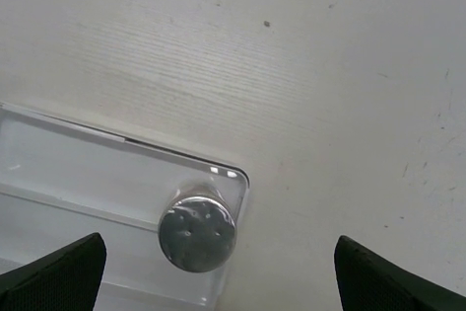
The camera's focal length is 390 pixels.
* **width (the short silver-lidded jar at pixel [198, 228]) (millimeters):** 56
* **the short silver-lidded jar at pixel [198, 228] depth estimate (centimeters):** 28
